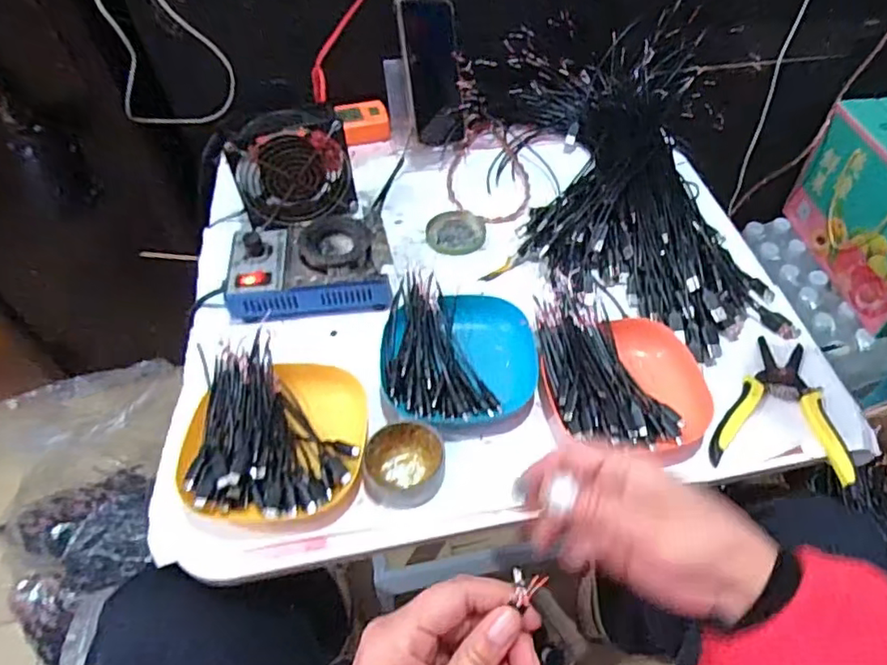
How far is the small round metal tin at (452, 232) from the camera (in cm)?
67.7
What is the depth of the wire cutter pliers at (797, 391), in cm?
54.3
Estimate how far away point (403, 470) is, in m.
0.465
